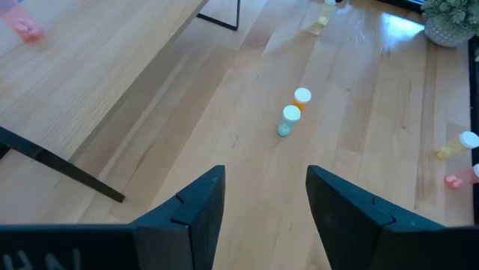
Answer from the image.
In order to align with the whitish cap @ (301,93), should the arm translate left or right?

right

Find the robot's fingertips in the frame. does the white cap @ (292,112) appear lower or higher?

higher

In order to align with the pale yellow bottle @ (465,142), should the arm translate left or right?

right

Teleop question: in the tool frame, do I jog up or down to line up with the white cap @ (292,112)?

down

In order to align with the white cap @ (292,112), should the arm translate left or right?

right

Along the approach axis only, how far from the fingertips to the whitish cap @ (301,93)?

~29.3 cm

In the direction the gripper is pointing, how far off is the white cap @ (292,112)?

~26.5 cm

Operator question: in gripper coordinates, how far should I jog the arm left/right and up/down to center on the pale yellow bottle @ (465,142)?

right: 33.7 cm, down: 8.0 cm

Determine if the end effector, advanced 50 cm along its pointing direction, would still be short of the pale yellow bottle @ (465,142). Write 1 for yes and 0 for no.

0

